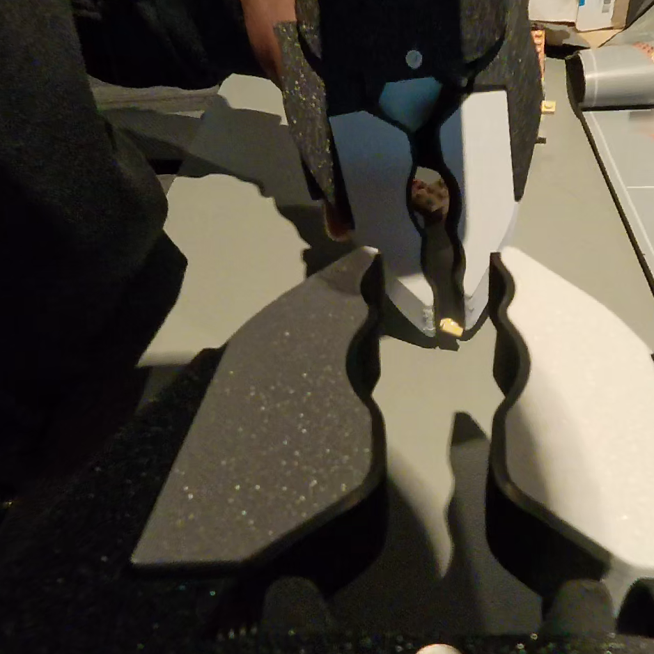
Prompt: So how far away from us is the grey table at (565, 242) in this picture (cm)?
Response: About 26.0 cm from the camera.

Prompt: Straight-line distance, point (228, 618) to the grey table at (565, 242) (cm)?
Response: Just about 24.4 cm.

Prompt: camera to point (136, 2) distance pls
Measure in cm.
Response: Depth: 28.3 cm.

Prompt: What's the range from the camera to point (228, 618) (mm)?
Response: Approximately 67 mm.

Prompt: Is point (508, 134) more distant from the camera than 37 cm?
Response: nope

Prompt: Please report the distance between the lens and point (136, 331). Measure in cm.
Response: Maybe 26.8 cm.

